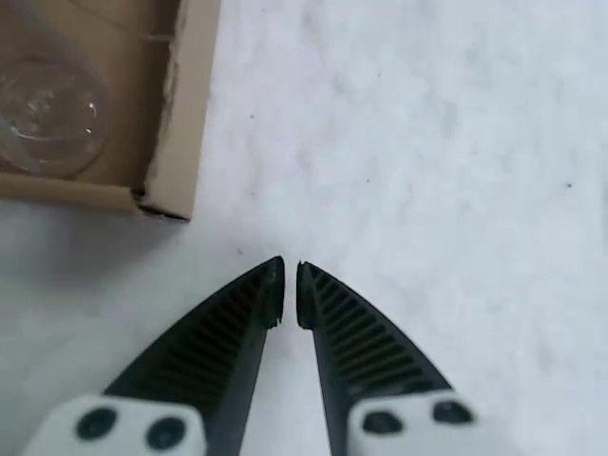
What depth would a depth sensor at the camera report for pixel (x=252, y=351) in cm? 10.8
How far is pixel (x=523, y=297) from me, looking through this camera in cm? 15.7
If I'm looking through this camera, how far away is pixel (x=24, y=231) in cm? 14.9
Guess how far pixel (x=585, y=32) is from the lens. Report lengths in cm. 17.4
what is distance of pixel (x=288, y=184) to the camera
Report lengths in cm. 15.7
What's the as-the-crow-flies distance from pixel (x=288, y=184) to pixel (x=24, y=231) in cm? 9.3
Guess how far pixel (x=348, y=124) is from the lens. Report lengths in cm. 16.1
